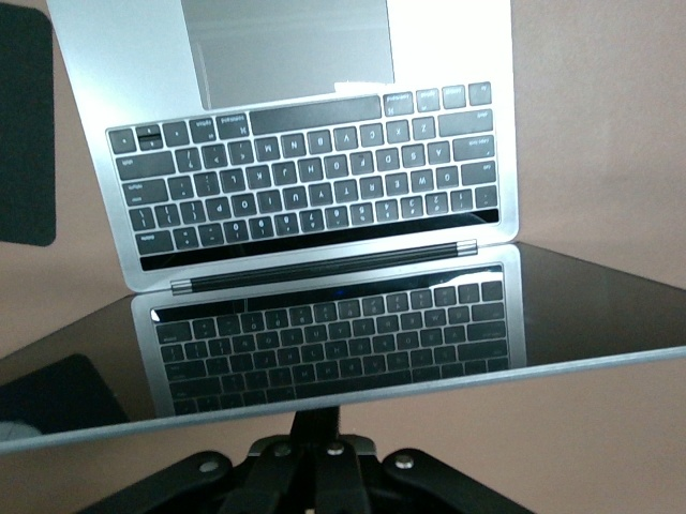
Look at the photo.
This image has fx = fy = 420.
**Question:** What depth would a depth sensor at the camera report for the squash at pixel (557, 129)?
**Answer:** Not visible

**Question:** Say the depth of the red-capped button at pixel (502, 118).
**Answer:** No red-capped button in this image

